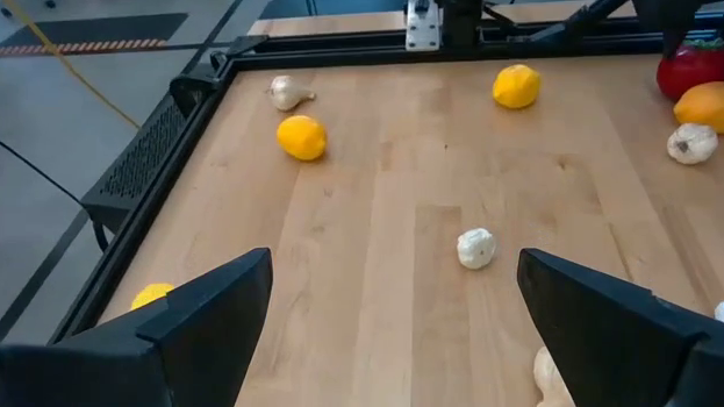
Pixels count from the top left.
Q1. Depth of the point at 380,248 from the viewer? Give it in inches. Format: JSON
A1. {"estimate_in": 14.8}

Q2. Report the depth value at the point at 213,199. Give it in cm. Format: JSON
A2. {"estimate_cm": 44.4}

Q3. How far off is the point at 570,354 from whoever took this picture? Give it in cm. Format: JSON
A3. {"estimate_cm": 8.7}

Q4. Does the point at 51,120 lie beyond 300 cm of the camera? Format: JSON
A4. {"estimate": false}

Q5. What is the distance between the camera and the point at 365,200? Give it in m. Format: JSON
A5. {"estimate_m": 0.417}

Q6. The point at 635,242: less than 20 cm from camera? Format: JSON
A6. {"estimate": false}

